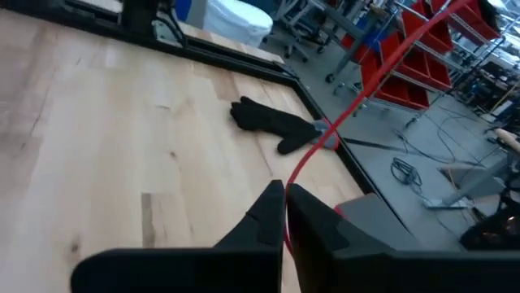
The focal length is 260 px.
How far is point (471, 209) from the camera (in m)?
2.522
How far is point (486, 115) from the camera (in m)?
4.478
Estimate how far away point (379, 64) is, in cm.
284.2
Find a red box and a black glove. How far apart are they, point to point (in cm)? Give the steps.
Red box: pixel (435, 39), depth ~ 256.7 cm
Black glove: pixel (257, 117), depth ~ 45.0 cm
Offset across the image ~ 200.6 cm
Depth offset = 256.7 - 45.0 = 211.7 cm
Total distance = sqrt(offset across the image**2 + depth offset**2) = sqrt(200.6**2 + 211.7**2) = 291.6 cm
